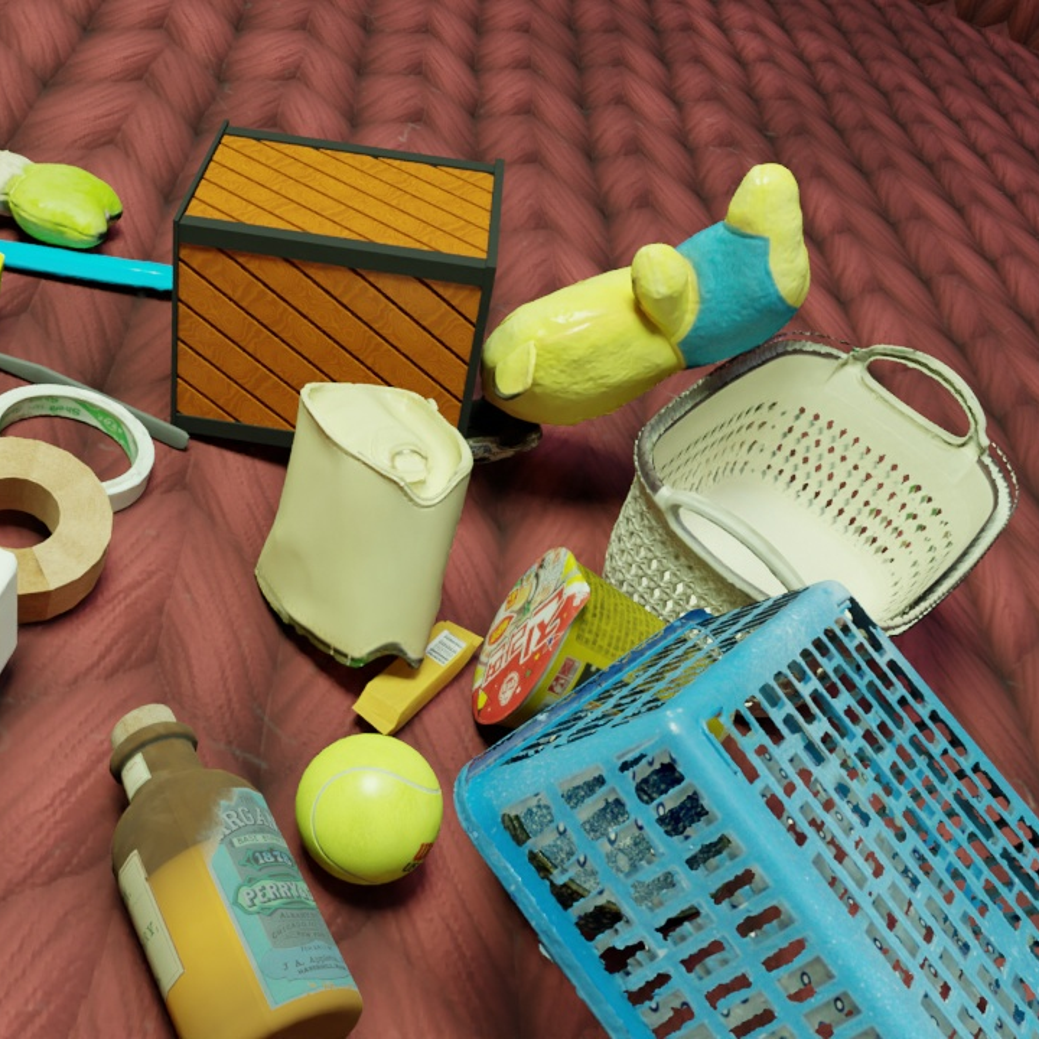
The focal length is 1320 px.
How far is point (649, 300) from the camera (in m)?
0.74
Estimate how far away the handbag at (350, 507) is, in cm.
68.0
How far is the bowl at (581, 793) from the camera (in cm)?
62.1
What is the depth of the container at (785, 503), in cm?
79.1
